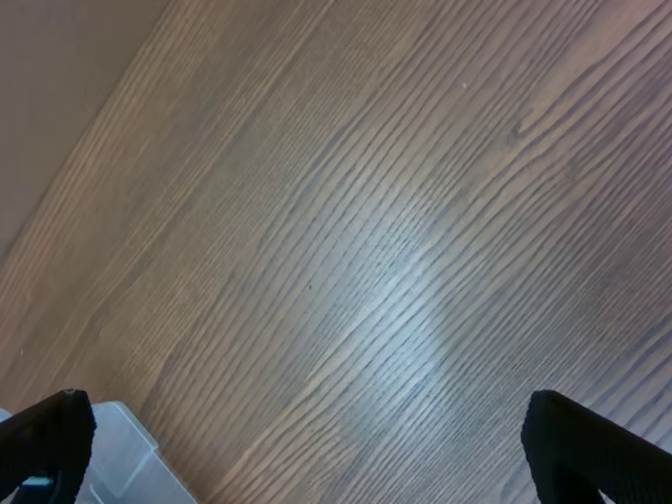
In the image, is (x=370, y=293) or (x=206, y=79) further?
(x=206, y=79)

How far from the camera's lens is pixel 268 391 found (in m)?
0.409

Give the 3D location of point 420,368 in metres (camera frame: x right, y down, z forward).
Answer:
(0.068, 0.095, 0.374)

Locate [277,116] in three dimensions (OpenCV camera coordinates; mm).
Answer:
(-55, -128, 426)

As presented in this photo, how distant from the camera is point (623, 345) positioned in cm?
33.6

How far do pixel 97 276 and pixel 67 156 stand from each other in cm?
14.6

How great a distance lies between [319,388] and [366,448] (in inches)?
2.42

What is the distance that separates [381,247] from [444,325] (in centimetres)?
8.1

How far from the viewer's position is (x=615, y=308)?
33.9 centimetres

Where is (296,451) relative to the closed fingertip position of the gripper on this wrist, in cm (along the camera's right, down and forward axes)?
(-2.8, 14.1, 30.4)

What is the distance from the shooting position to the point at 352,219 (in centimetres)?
39.8

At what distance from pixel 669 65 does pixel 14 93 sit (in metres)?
0.552

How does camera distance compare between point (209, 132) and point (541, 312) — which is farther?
point (209, 132)

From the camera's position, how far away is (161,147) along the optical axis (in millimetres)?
460

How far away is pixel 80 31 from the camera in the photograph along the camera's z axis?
0.423 m

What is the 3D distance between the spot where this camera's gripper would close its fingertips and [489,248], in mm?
301

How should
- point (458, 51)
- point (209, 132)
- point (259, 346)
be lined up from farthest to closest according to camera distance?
1. point (209, 132)
2. point (259, 346)
3. point (458, 51)

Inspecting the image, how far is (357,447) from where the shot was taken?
384 millimetres

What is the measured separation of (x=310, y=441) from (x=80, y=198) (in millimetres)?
360

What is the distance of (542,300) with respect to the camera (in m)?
0.353

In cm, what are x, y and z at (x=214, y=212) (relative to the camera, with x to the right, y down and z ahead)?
(-11.9, -3.9, 43.7)

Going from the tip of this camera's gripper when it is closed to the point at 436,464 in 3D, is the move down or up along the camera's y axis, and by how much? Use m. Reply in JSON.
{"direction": "down", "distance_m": 0.133}

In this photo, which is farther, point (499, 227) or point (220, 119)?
point (220, 119)

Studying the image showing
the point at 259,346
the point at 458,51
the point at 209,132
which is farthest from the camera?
the point at 209,132

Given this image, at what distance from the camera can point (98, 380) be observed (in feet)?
1.523

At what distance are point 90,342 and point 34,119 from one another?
241 millimetres

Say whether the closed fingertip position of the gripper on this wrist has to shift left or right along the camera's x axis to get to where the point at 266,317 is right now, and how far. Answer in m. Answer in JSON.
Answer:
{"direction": "left", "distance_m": 0.057}
